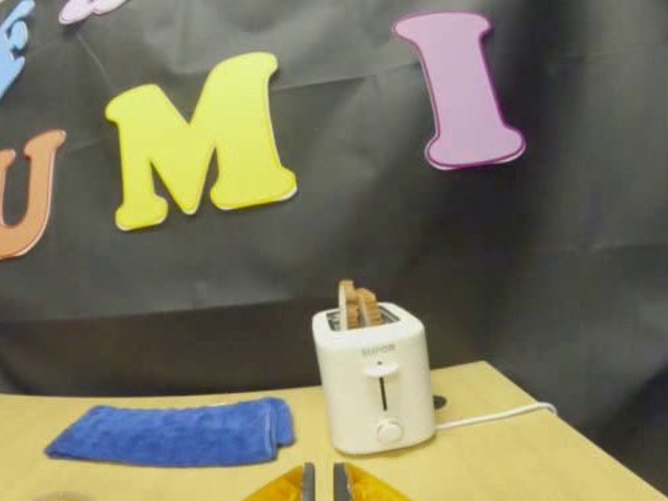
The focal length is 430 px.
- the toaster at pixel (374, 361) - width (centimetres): 12
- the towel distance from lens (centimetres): 52
